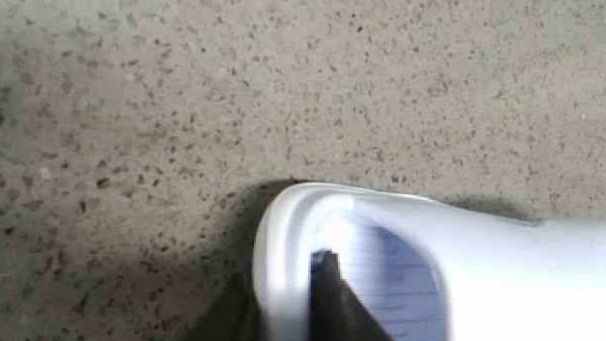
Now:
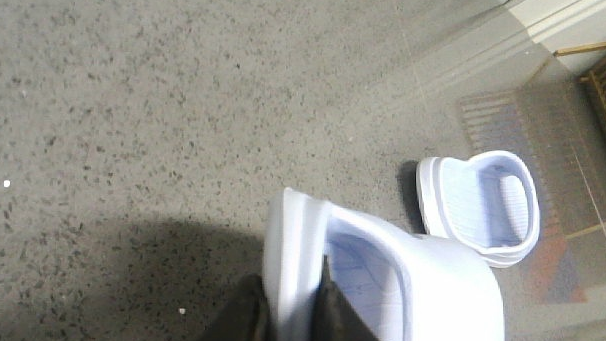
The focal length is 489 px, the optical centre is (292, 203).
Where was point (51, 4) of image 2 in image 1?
[428, 74]
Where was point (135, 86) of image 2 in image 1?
[490, 167]
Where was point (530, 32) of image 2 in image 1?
out of view
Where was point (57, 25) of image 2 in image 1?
[431, 100]
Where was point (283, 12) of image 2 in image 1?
out of view
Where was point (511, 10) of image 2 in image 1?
out of view
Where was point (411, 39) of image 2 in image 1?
out of view
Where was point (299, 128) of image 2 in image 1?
out of view
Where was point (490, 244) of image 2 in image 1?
out of view
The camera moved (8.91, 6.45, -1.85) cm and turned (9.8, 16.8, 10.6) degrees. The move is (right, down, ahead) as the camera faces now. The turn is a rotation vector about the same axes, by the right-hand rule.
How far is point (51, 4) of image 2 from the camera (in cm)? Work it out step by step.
Match in image 1: (428, 74)
Lens distortion: small
Without the rotation = (428, 74) rotated by (-9.8, -16.8, -10.6) degrees = (263, 155)
Parallax in x = 263 - 51 = 212 px
Pixels from centre = 263 - 292 = -29 px
Depth = (focal length * move right - pixels from centre * move ahead) / parallax = (489 * 8.91 - (-29) * (-1.85)) / 212 = (4356.99 - 53.65) / 212 = 4303.34 / 212 = 20.3 cm
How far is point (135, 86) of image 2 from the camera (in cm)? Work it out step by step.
Match in image 1: (490, 167)
Lens distortion: small
Without the rotation = (490, 167) rotated by (-9.8, -16.8, -10.6) degrees = (335, 230)
Parallax in x = 335 - 135 = 200 px
Pixels from centre = 335 - 292 = 43 px
Depth = (focal length * move right - pixels from centre * move ahead) / parallax = (489 * 8.91 - 43 * (-1.85)) / 200 = (4356.99 - (-79.55)) / 200 = 4436.54 / 200 = 22.2 cm
